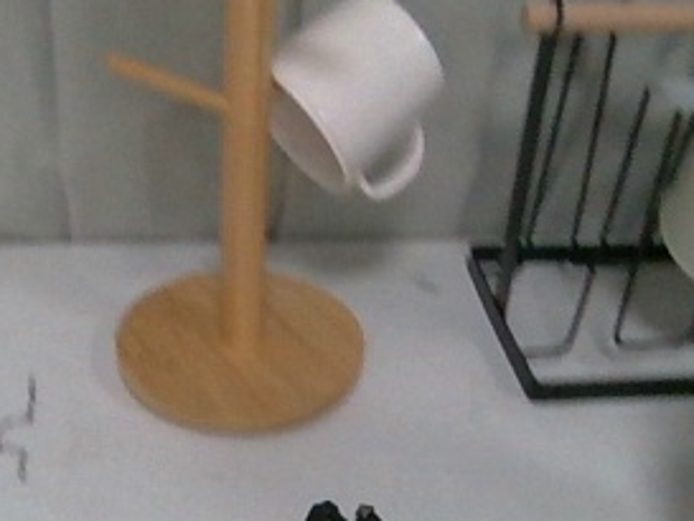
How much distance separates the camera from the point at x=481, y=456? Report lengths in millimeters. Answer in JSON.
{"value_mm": 464}
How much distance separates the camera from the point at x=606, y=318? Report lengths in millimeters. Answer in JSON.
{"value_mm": 556}
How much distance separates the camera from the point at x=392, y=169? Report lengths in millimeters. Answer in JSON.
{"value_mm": 492}
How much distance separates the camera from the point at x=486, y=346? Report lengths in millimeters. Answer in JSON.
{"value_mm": 535}
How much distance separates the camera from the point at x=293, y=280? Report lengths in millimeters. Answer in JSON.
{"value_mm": 547}
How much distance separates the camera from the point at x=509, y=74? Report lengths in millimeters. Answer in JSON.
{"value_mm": 550}
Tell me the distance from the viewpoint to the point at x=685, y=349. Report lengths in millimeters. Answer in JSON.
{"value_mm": 539}
